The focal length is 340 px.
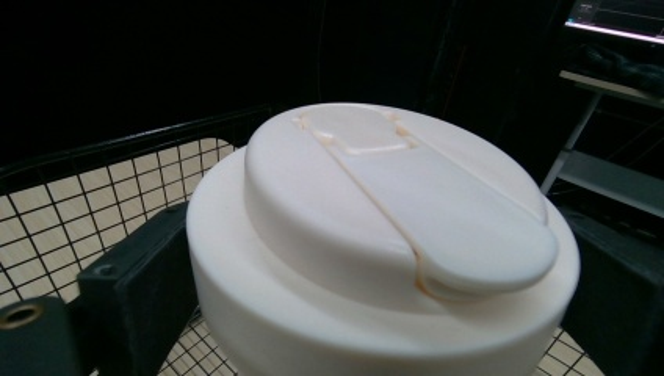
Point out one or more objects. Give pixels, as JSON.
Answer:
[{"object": "white flip-top lid", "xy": [384, 235]}]

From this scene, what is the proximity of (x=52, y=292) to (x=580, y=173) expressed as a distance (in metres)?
1.90

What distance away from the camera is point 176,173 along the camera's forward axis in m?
0.45

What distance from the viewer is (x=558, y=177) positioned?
165.4 cm

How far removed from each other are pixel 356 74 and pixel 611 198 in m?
1.28

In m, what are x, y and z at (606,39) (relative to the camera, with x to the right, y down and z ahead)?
(1.075, -0.577, 1.320)

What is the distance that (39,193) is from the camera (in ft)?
1.24

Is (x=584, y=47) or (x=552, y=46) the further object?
(x=552, y=46)

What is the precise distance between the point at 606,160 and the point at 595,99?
1.048 ft

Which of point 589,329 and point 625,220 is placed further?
point 625,220

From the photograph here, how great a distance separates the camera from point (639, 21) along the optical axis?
127.2 cm

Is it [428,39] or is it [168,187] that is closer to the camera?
[168,187]

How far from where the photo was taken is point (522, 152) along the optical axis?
1682mm

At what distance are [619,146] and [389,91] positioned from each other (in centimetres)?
107.2

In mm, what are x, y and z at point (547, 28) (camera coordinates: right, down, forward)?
(756, -557, 1183)

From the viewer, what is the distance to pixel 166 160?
468 millimetres

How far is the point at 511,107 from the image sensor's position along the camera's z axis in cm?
133.3

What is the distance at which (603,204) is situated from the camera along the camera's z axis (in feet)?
5.30
